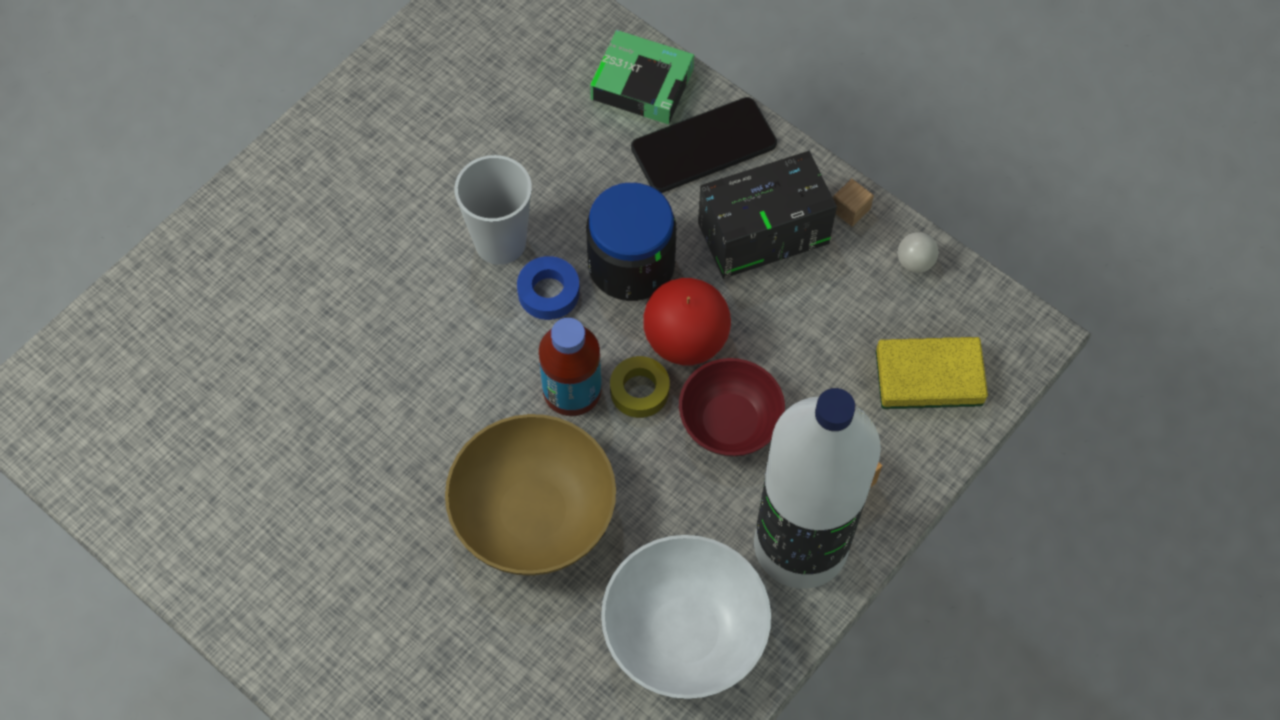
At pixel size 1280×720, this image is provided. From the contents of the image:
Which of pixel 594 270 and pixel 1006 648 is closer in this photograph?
pixel 594 270

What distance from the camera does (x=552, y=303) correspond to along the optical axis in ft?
5.638

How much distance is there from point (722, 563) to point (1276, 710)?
972 millimetres

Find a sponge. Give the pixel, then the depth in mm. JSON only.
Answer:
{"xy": [931, 373], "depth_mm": 1681}

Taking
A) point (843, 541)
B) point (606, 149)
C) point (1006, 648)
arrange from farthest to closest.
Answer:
point (1006, 648) > point (606, 149) > point (843, 541)

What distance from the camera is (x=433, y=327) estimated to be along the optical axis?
172.8cm

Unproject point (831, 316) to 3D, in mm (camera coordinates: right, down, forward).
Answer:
(189, -43, 1735)

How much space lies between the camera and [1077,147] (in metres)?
2.553

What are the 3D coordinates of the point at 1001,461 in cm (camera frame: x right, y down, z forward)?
(48.0, 13.5, 233.9)

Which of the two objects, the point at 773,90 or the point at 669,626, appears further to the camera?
the point at 773,90

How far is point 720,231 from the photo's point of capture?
5.558ft

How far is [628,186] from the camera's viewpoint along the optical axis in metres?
1.689

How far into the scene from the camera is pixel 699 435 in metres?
1.666

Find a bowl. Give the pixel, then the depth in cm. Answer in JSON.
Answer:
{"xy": [530, 494], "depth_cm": 164.8}

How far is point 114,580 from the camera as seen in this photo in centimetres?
226.3

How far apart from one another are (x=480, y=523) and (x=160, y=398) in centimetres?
34.0

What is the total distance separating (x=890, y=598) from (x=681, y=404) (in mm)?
713

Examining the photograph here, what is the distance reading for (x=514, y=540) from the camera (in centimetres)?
162.8

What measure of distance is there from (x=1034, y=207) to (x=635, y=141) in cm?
89.8
